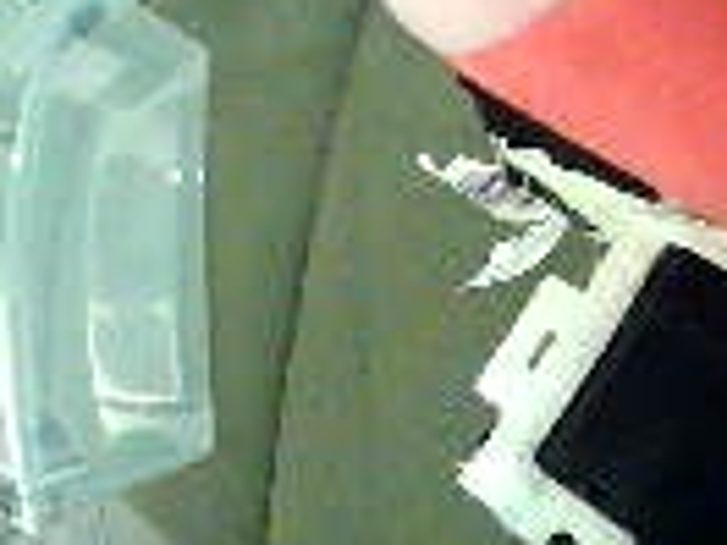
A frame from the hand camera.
Say whether the spot at pixel (327, 272) is located less than 0.2 metres from the camera that shot this.
A) No B) Yes
-> A) No
Depth estimate for the spot at pixel (267, 217), please.
A) 0.357 metres B) 0.677 metres
-> A) 0.357 metres
Determine whether the spot at pixel (421, 311) is positioned at a distance of less than 0.1 metres from the camera.
A) No B) Yes
-> A) No
How far does the camera sit from the spot at pixel (101, 189)?
A) 0.615 metres B) 0.286 metres C) 0.133 metres D) 1.325 metres
-> B) 0.286 metres
Need depth of the spot at pixel (437, 399) from the camera.
A) 0.257 metres B) 0.557 metres
-> A) 0.257 metres
The spot at pixel (382, 101) is how far from the camera?
A) 0.159 metres B) 0.309 metres
-> B) 0.309 metres
Is the spot at pixel (443, 305) more distant from the camera than 0.1 metres?
A) No B) Yes
-> B) Yes
